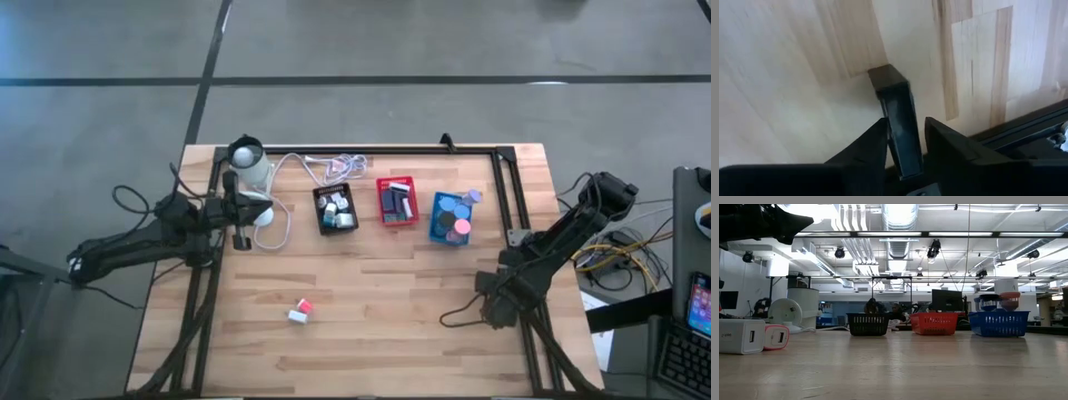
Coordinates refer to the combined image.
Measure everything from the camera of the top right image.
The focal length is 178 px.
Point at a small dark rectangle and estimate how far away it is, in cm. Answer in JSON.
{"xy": [896, 117], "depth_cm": 9.4}
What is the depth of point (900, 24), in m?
0.099
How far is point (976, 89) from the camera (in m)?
0.128
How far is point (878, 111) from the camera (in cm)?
11.8
